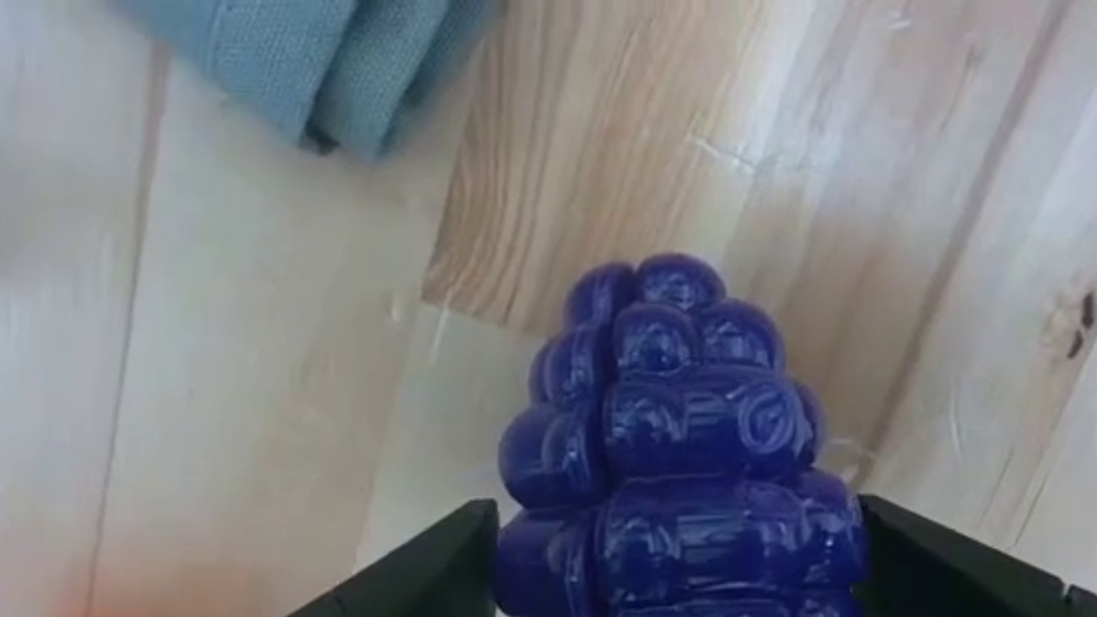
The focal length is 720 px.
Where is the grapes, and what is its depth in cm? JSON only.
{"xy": [675, 505], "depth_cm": 7.9}
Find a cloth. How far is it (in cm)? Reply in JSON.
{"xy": [329, 53], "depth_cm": 8.9}
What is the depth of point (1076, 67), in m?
0.105
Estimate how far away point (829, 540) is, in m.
0.080
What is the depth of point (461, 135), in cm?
10.6
